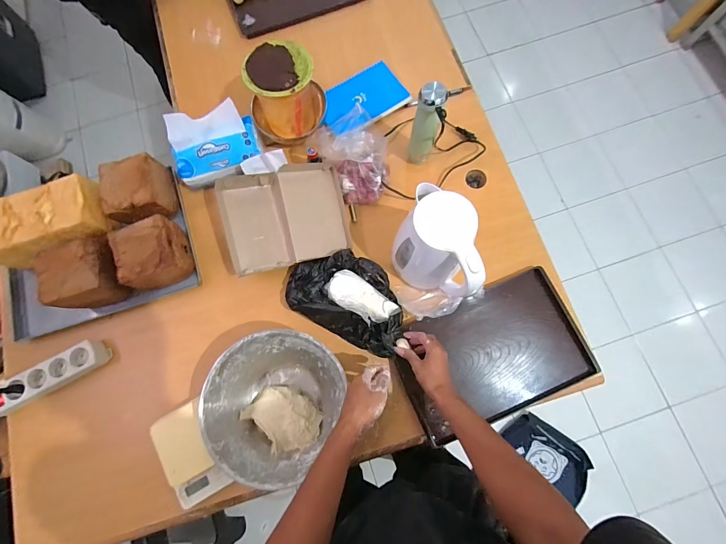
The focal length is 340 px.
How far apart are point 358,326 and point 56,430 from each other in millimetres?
629

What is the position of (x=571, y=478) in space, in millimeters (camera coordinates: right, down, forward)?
(765, 755, 1235)

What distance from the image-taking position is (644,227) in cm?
140.4

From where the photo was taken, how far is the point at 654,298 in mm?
1359

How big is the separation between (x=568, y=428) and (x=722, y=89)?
1548 millimetres

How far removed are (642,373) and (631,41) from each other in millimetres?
1506

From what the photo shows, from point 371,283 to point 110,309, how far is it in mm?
572

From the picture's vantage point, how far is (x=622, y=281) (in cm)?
135.8

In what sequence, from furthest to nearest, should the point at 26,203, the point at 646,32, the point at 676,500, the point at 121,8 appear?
the point at 646,32 > the point at 676,500 > the point at 121,8 > the point at 26,203

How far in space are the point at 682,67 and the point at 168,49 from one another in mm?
2050

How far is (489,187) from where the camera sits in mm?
762

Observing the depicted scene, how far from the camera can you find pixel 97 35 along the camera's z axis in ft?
5.492

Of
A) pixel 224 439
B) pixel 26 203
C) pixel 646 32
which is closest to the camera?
pixel 224 439

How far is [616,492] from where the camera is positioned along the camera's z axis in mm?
1240

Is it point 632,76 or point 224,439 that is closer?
point 224,439

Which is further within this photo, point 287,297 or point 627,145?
point 627,145

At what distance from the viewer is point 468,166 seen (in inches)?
30.89

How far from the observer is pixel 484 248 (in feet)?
2.453

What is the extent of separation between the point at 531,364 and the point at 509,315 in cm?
10.4

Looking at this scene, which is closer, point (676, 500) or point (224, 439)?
point (224, 439)

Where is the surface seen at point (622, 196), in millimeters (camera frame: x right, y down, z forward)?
(1098, -321, 1427)

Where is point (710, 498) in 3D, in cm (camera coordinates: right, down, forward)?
(127.0, 82.8, 123.3)

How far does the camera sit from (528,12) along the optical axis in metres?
1.616
